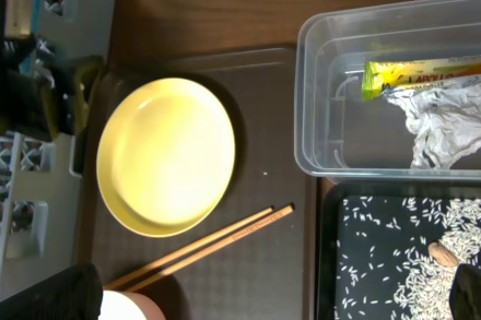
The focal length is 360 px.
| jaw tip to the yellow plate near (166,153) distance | 35.9 cm. |
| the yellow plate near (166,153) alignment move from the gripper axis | Left by 12.8 cm, down by 9.4 cm. |
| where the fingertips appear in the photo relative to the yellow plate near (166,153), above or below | Below. |
